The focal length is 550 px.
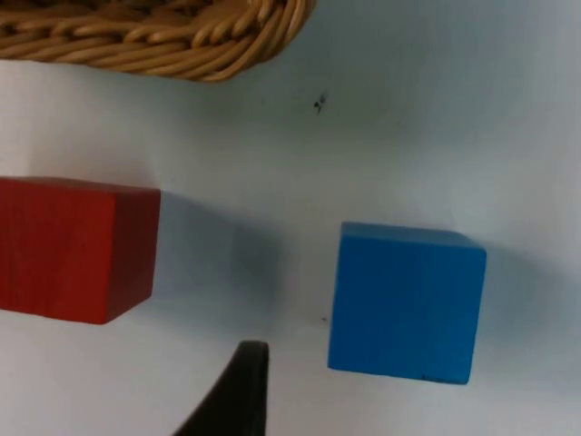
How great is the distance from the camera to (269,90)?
0.240 m

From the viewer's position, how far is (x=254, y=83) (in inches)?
9.46

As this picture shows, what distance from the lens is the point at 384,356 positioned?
0.195m

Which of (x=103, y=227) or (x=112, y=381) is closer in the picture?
(x=103, y=227)

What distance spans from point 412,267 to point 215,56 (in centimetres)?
9.5

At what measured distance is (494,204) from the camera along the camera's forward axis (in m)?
0.235

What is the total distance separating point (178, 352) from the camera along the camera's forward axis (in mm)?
255

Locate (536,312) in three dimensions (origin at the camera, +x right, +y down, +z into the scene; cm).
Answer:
(10.5, 3.4, 23.8)

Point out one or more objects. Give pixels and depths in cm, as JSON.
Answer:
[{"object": "blue cube", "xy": [407, 302], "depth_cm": 19.2}, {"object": "red cube", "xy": [77, 249], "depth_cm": 20.1}, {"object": "basket", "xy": [162, 41], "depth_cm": 17.5}]

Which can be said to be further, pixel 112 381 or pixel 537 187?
pixel 112 381

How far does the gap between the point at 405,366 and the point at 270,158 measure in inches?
4.14

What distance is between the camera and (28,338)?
0.262 metres

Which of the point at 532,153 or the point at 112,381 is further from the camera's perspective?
the point at 112,381

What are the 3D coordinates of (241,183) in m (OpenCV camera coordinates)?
(-0.022, -0.022, 0.245)

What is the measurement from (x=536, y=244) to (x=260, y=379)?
0.581 feet

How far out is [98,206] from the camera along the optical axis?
0.200 m

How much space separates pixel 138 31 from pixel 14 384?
0.598ft

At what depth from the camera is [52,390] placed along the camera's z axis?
0.263 meters
